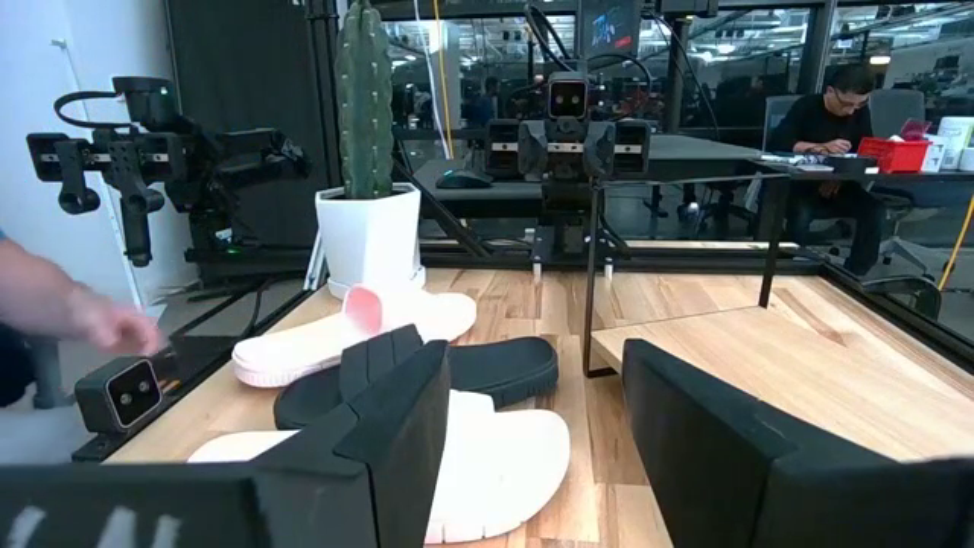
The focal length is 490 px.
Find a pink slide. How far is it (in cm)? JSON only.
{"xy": [279, 356], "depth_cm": 46.1}
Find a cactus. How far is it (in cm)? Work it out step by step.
Location: (362, 40)
Opposite edges: (339, 100), (390, 98)
Size in the image = √((390 − 339)² + (100 − 98)²) = 51 px
Actual size ≈ 5.9 cm
Distance from the camera = focal length × actual size ÷ size in the image = 490 × 5.9 ÷ 51 = 56.7 cm
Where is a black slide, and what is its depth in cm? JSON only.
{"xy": [506, 370], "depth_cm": 43.2}
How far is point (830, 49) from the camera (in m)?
3.161
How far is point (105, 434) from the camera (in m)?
0.382
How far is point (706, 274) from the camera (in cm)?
74.0
